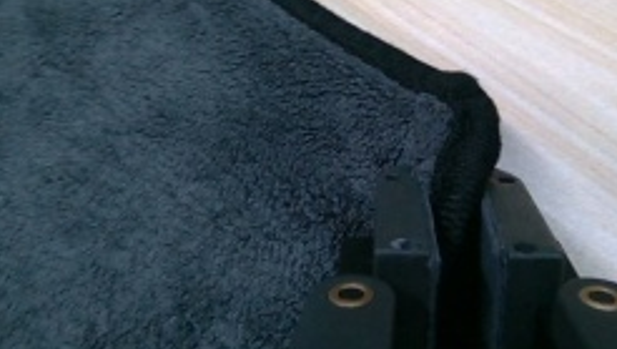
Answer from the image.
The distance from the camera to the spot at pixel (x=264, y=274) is 92 millimeters.
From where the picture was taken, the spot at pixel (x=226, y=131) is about 113 millimeters away.
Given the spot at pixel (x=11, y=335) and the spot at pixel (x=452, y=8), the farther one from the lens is the spot at pixel (x=452, y=8).
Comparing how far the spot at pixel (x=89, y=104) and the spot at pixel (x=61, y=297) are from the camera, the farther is the spot at pixel (x=89, y=104).
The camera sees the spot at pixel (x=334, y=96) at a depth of 114 millimeters.
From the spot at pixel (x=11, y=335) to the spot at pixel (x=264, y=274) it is 42 millimeters.
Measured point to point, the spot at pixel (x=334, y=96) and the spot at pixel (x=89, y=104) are 56 millimeters apart.
